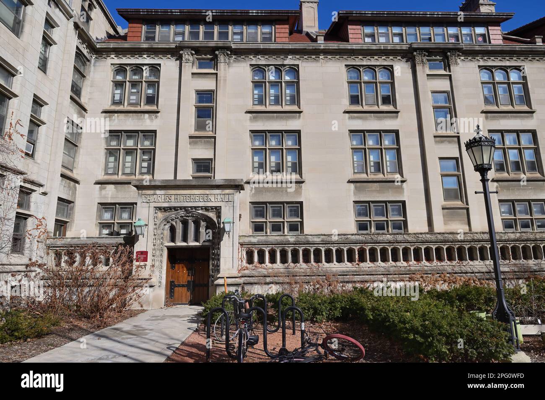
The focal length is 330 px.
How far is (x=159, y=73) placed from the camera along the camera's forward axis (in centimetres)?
1912

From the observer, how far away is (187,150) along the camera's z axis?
17828 millimetres

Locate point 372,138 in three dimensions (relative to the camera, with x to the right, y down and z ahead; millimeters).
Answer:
(5641, -3441, 18797)

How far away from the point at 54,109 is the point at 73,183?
3.68 metres

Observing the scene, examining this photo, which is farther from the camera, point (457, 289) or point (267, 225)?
point (267, 225)

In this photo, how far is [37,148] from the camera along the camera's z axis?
14578 millimetres

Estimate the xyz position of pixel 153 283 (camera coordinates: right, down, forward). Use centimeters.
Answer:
(-490, 343, 1373)

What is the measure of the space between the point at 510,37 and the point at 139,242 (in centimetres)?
2631

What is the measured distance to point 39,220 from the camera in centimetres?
1423

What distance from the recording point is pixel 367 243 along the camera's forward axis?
564 inches

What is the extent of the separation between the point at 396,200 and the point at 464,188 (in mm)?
3795

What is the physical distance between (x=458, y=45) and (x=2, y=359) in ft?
79.0

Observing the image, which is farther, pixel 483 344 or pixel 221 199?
pixel 221 199

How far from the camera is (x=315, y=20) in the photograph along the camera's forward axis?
23984 millimetres

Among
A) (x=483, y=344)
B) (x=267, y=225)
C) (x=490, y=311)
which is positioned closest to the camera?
(x=483, y=344)

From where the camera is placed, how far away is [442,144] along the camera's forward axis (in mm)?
18609

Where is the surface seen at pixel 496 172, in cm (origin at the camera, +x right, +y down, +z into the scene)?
(1240, -149, 1841)

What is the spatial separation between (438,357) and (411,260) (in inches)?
337

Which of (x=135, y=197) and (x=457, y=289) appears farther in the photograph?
(x=135, y=197)

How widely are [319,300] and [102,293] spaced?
7.26 metres

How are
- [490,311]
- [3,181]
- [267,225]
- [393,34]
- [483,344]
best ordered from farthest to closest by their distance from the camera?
[393,34]
[267,225]
[3,181]
[490,311]
[483,344]

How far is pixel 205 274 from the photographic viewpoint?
14953 millimetres
